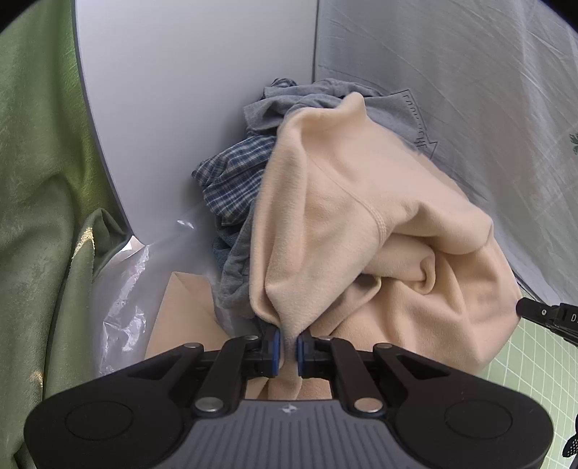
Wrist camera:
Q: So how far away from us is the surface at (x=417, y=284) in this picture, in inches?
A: 6.8 in.
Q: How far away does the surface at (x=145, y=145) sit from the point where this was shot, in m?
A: I'd say 0.212 m.
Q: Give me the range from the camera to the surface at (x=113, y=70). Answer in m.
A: 0.143 m or so.
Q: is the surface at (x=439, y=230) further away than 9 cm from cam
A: yes
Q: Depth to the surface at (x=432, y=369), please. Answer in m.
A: Roughly 0.074 m from the viewpoint.
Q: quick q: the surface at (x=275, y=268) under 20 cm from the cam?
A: yes
